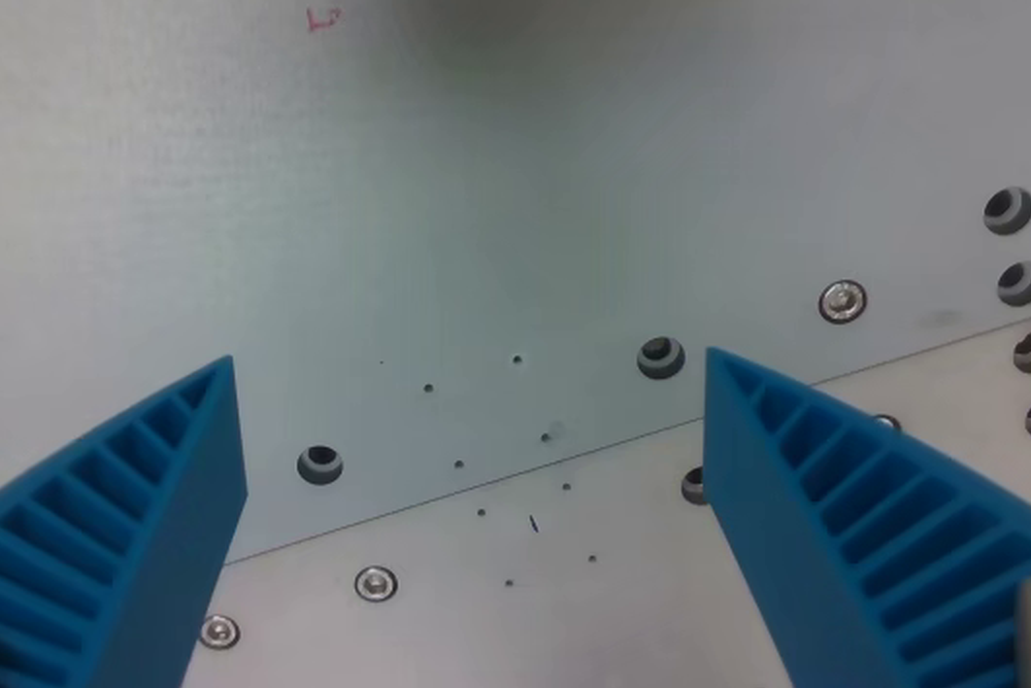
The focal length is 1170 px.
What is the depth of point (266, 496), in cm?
52.3
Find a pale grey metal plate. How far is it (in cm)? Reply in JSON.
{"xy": [418, 168], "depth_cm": 45.6}
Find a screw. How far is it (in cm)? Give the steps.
Location: (841, 300)
Edges: (818, 302), (866, 302)
Size in pixels = 866 - 818 = 48 px
Actual size ≈ 2.0 cm
Depth = focal length * actual size / size in pixels = 1170 * 2.0 / 48 = 48.8 cm
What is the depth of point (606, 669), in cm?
57.1
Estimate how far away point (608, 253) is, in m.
0.475
